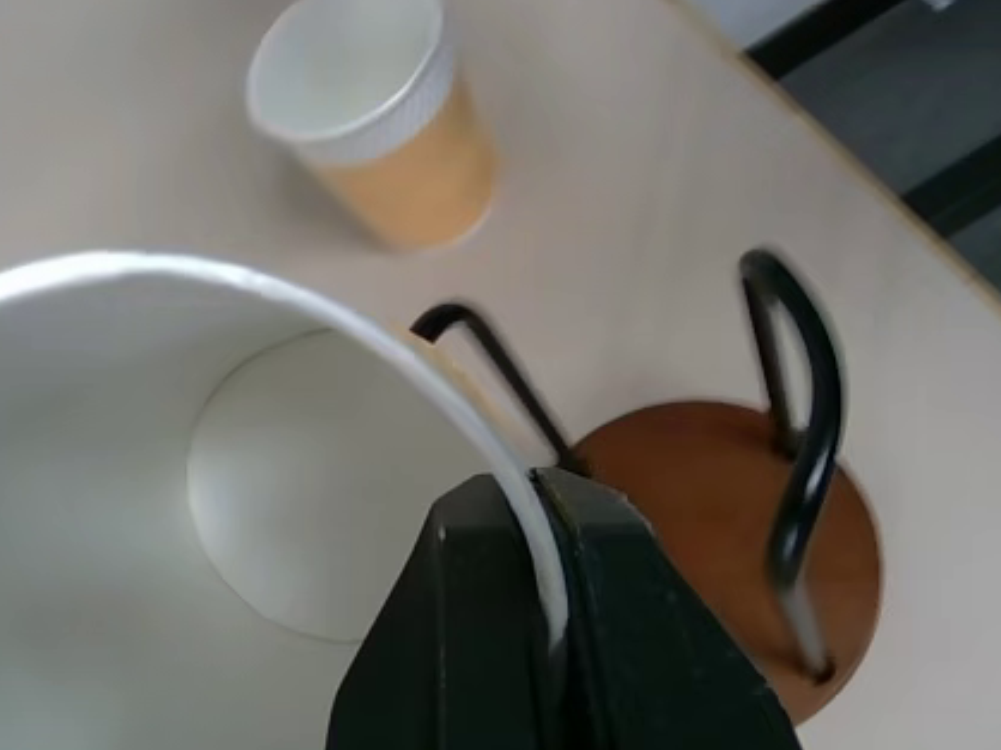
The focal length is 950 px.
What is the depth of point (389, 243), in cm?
38.2
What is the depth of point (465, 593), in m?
0.069
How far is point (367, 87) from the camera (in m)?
0.314
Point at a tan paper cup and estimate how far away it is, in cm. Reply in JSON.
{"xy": [358, 89], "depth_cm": 31.6}
